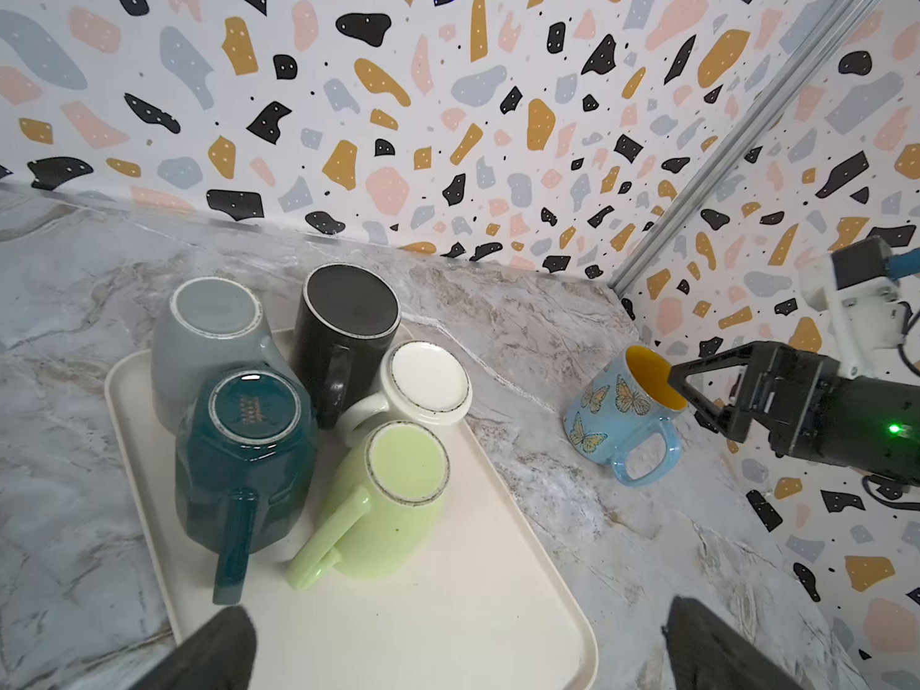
Width of the black mug near (348, 311) please.
A) 1.7 inches B) 4.5 inches C) 1.0 inches D) 2.7 inches
D

Next: overall length of the light green mug near (381, 505).
A) 2.4 inches B) 4.6 inches
B

Camera distance of the butterfly mug near (629, 404)?
A) 8.8 inches B) 16.7 inches
B

I'm curious how wide the light green mug near (381, 505) is.
A) 19.9 inches B) 2.7 inches C) 10.3 inches D) 5.3 inches
B

depth of the dark teal mug near (249, 430)
A) 5.2 inches B) 8.7 inches
B

Which of these two is further from the camera: the light green mug near (381, 505), the black mug near (348, 311)?
A) the light green mug B) the black mug
B

Can you estimate how long the black mug near (348, 311) is?
A) 5.0 inches B) 2.6 inches C) 19.4 inches D) 9.9 inches
A

